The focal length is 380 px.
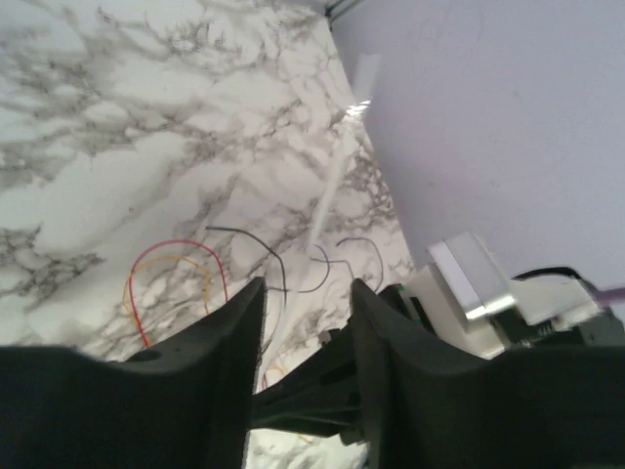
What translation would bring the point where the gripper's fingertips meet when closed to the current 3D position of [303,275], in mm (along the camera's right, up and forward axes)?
(-6, -37, 388)

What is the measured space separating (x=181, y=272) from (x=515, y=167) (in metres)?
0.616

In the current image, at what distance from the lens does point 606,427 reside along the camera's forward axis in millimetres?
30

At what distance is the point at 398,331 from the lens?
91 mm

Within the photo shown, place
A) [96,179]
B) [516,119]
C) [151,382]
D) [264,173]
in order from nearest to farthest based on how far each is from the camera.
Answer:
[151,382] → [96,179] → [264,173] → [516,119]

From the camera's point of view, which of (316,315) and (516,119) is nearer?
(316,315)

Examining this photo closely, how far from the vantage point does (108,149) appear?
0.372m

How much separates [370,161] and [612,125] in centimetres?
39.3

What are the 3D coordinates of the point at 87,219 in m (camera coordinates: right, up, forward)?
(-0.204, 0.015, 0.344)

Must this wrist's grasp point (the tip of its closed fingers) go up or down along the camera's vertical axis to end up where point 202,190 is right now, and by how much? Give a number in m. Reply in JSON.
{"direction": "up", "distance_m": 0.071}

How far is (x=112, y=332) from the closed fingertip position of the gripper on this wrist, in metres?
0.264

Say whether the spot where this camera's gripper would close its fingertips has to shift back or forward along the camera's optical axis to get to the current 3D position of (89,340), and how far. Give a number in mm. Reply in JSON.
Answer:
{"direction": "forward", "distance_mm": 174}

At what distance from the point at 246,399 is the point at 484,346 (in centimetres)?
14.1

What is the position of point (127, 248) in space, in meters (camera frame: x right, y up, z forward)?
(-0.177, -0.012, 0.365)

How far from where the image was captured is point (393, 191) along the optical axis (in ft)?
2.823

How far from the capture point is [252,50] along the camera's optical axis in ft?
1.844

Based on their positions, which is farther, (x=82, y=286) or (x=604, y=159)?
(x=604, y=159)

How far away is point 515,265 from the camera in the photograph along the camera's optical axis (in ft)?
2.466

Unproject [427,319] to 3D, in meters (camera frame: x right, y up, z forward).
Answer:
(0.065, -0.048, 0.216)

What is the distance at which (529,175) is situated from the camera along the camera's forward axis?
2.267 feet

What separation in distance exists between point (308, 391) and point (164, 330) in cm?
21.0

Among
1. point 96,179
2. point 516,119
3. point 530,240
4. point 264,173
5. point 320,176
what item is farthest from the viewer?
point 530,240

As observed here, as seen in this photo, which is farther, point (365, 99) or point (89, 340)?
point (365, 99)

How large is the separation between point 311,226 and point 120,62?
314 mm

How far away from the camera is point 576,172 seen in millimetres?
648

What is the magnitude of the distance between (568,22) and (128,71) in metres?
0.650

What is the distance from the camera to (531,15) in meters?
0.621
